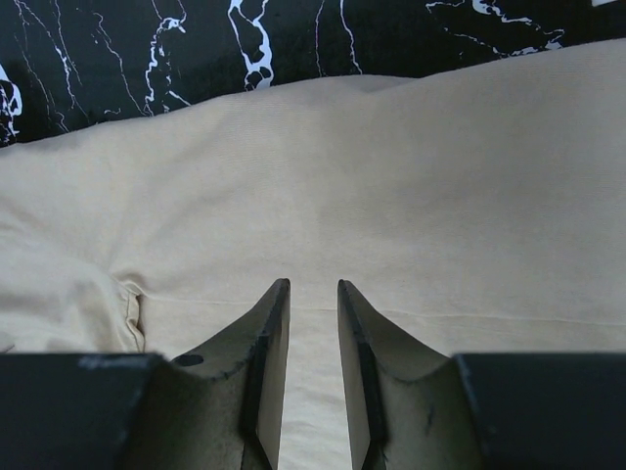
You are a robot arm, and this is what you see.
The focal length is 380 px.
the tan t-shirt at x=391, y=176 forward offset from the jaw tips along the tool axis (cm): 5.5
lateral correction for the tan t-shirt at x=391, y=176: right
